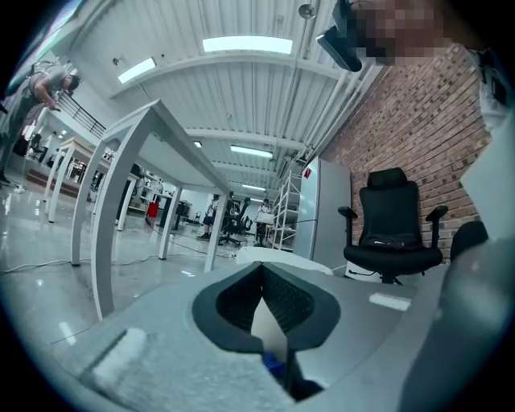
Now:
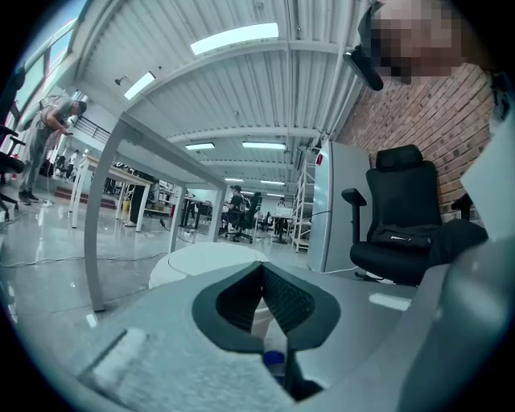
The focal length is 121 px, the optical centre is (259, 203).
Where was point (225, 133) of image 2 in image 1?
[215, 134]
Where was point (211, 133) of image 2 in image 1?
[200, 131]
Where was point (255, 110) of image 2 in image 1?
[249, 117]
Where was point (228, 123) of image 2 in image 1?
[220, 125]
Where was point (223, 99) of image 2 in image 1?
[219, 100]
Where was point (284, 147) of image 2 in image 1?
[270, 156]
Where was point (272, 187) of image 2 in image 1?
[252, 191]
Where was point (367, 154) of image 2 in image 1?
[348, 172]
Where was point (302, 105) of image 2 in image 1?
[293, 119]
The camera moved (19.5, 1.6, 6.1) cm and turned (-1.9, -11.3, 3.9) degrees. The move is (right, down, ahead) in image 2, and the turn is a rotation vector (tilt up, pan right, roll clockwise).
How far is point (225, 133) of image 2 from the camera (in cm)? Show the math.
In image 1: (215, 134)
Lens distortion: too large to triangulate
Depth by eye: about 296.7 cm
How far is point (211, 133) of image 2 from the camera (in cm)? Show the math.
In image 1: (200, 131)
Lens distortion: too large to triangulate
Depth by eye: about 307.3 cm
